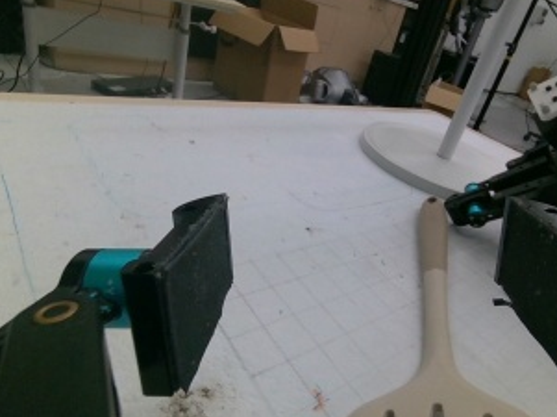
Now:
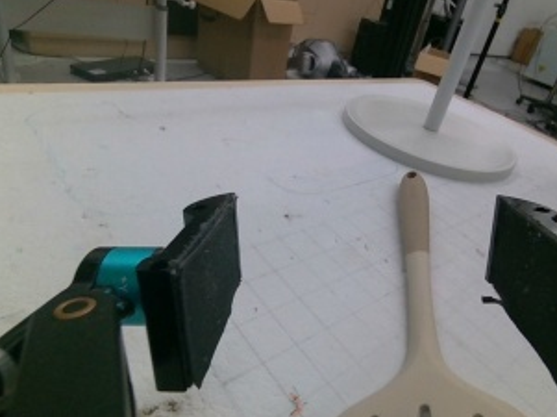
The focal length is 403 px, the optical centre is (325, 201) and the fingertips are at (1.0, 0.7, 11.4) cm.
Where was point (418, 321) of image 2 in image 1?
[432, 332]
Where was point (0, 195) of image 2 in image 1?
[47, 193]
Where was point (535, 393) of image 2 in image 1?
[544, 407]
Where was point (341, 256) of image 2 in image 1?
[359, 269]
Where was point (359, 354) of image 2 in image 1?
[377, 359]
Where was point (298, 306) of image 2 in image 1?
[320, 312]
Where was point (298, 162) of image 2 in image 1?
[318, 180]
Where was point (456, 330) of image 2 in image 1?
[469, 344]
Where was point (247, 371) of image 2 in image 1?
[273, 367]
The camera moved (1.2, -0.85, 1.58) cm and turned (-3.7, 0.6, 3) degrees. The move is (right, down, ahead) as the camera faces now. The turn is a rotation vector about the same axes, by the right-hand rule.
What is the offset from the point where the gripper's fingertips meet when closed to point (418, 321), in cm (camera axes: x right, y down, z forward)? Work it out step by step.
Same point in image 1: (432, 332)
Lens distortion: small
Corrected for the turn = (432, 332) rotated by (3.7, -0.6, -3) degrees = (431, 298)
Parallax in y = 298 - 321 = -23 px
Pixels from centre = 298 - 201 = 97 px
Depth = (focal length · move down - pixels from centre · move ahead) / parallax = (403 · (-0.85) - 97 · 1.58) / (-23) = (-342.55 - 153.26) / (-23) = -495.81 / (-23) = 21.6 cm
Right of the camera = (x - centre x) · depth / focal length = (418 - 325) · 21.6 / 403 = 5.0 cm
Down from the camera = (y - centre y) · depth / focal length = (321 - 201) · 21.6 / 403 = 6.4 cm
Offset = (right, down, depth) - fingertips = (5.0, 6.4, 21.6) - (1.0, 0.7, 11.4) = (4.0, 5.7, 10.2) cm
Would closing now pinch that exact spot? no
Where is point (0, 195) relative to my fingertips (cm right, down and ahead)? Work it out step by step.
Same point in image 1: (47, 193)
Lens distortion: small
Corrected for the turn = (47, 193) rotated by (3.7, -0.6, -3) degrees = (39, 182)
Parallax in x = 39 - 0 = 39 px
Pixels from centre = 39 - 325 = -286 px
Depth = (focal length · move right - pixels from centre · move ahead) / parallax = (403 · 1.2 - (-286) · 1.58) / 39 = (483.6 - (-451.88)) / 39 = 935.48 / 39 = 24.0 cm
Right of the camera ≈ -19.6 cm
Down from the camera ≈ -0.4 cm
Offset = (right, down, depth) - fingertips = (-19.6, -0.4, 24.0) - (1.0, 0.7, 11.4) = (-20.6, -1.1, 12.6) cm
Would closing now pinch that exact spot? no
